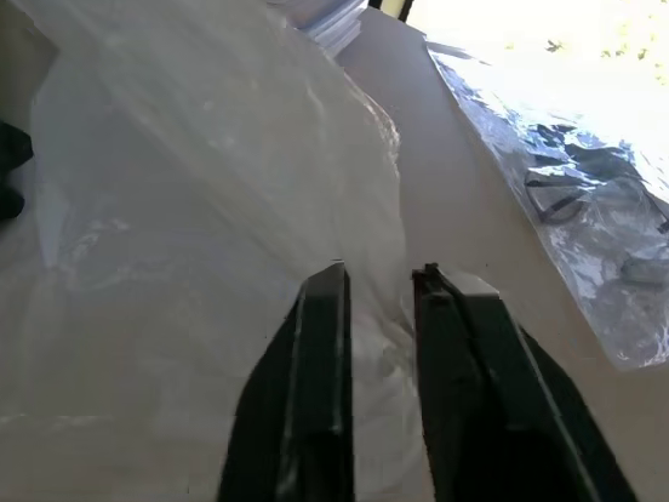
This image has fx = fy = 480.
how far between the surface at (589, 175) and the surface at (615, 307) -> 0.118m
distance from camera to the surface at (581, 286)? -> 0.293m
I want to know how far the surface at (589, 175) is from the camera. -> 0.356m
